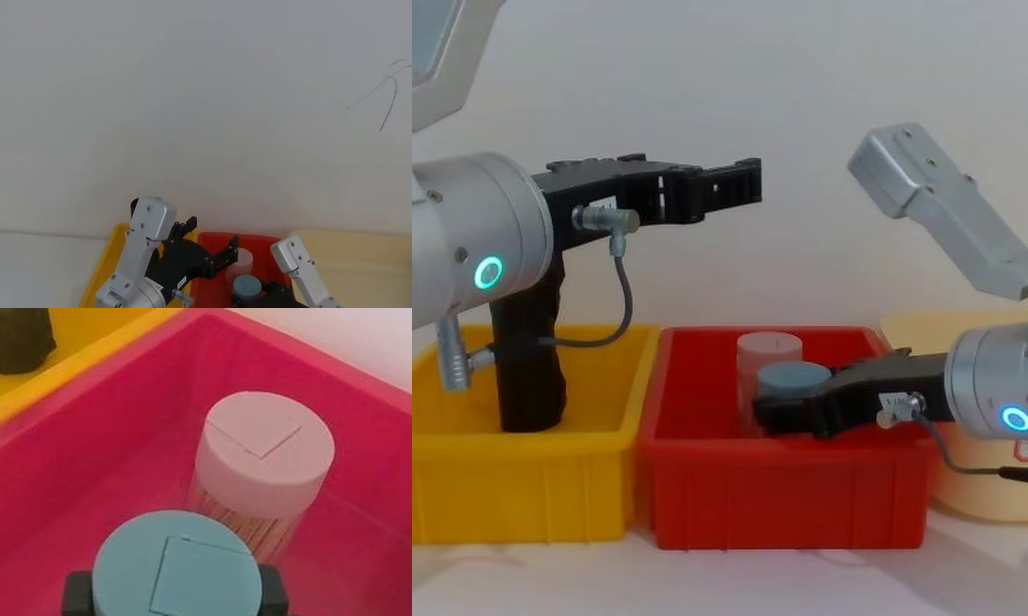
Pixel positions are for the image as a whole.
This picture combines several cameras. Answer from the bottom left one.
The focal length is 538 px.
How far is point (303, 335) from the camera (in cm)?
31.7
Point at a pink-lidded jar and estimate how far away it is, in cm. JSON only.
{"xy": [264, 462], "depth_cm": 19.1}
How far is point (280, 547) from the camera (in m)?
0.223
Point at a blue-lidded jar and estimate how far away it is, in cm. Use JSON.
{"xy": [176, 605], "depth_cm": 14.9}
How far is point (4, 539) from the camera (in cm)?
23.8
